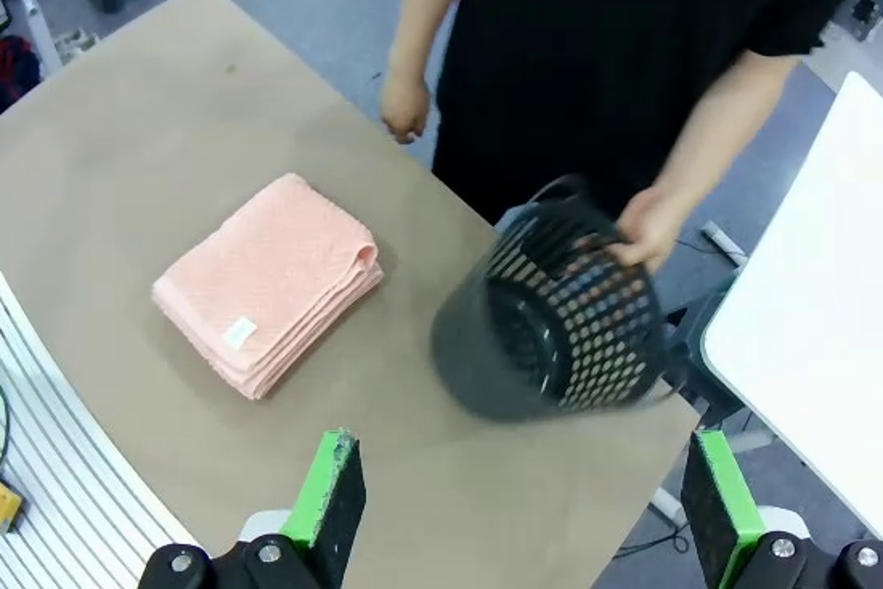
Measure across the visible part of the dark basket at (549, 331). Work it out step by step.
Real size: about 25.9 cm
Edges: (466, 405), (623, 267)
Size in the image = sqrt((623 - 466)^2 + (405 - 267)^2) = 209 px
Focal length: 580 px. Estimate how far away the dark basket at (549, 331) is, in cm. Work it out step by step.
Distance from the camera = focal length * real size / size in the image = 580 * 25.9 / 209 = 71.9 cm
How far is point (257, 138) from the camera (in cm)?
81.2
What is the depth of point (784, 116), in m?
2.624
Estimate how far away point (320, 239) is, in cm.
71.7
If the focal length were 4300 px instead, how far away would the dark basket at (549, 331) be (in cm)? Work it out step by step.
Distance from the camera = focal length * real size / size in the image = 4300 * 25.9 / 209 = 532.9 cm
